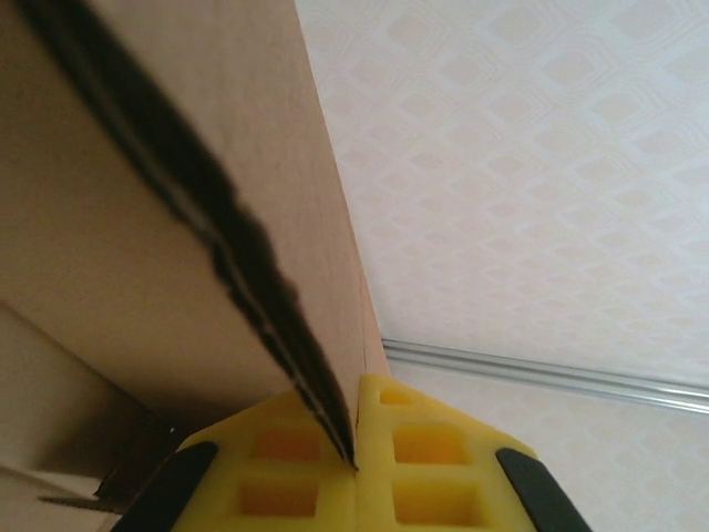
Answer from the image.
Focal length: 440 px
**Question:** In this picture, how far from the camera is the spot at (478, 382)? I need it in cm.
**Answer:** Approximately 79.5 cm.

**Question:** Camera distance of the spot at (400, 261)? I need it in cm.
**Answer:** Approximately 57.8 cm.

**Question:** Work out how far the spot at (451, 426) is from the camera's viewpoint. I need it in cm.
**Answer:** 7.0 cm or so.

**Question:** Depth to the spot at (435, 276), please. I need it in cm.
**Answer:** Depth: 58.8 cm.

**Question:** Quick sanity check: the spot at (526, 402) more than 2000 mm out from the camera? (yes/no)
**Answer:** no

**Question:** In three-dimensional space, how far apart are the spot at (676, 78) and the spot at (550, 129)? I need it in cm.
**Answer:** roughly 8.1 cm

